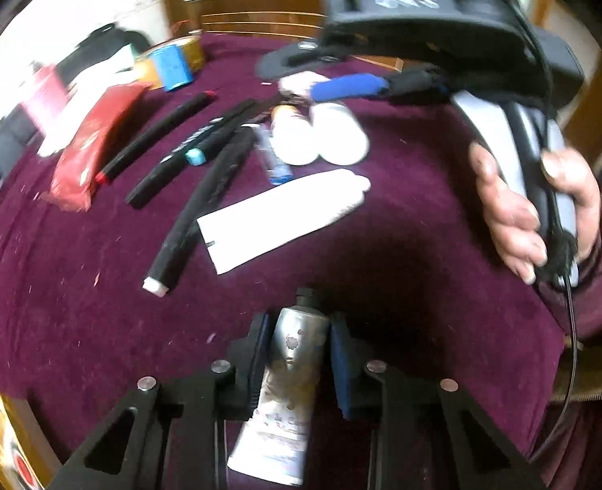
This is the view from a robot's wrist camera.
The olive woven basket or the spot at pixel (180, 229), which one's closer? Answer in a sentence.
I can't tell, because I don't see any olive woven basket.
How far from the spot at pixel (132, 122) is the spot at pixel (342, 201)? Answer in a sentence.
The actual distance between the spot at pixel (342, 201) and the spot at pixel (132, 122) is close to 27.4 centimeters.
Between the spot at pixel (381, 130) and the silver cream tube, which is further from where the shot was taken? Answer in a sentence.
Of the pair the silver cream tube and the spot at pixel (381, 130), the one farther out is the spot at pixel (381, 130).
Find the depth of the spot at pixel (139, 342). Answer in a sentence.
The spot at pixel (139, 342) lies at roughly 12.3 centimeters from the camera.
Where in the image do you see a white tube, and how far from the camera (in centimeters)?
(283, 214), 14.7 centimeters
